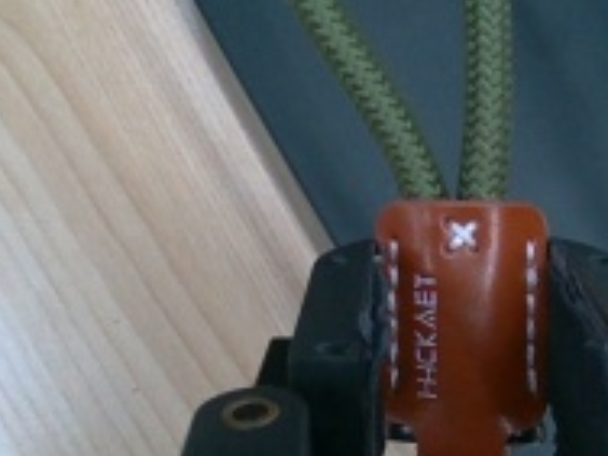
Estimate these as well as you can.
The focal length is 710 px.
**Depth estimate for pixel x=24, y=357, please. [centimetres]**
24.7 cm

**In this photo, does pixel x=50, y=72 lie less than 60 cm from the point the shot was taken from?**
Yes

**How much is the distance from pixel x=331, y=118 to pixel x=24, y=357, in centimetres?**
13.1 cm

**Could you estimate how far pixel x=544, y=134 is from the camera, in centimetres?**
23.9 cm

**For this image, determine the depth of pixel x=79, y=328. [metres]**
0.246 m

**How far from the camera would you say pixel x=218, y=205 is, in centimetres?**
24.8 cm

